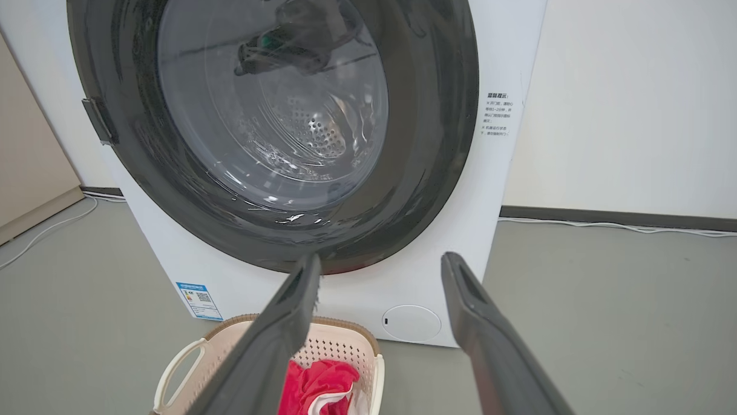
**Distance of point (77, 398) from the lens (meters)?**
0.58 metres.

**Figure out whether point (674, 205) or point (480, 40) is nearer the camera.**
It looks like point (480, 40) is nearer.

**Point (265, 122) is how far from the camera (meters)?**
It's 0.48 metres away.

**What's the distance to point (170, 275) from the camera position (meters)?**
That's 0.65 metres.

**What distance is point (581, 48) from the camera at (meters)?**
It's about 0.85 metres away.

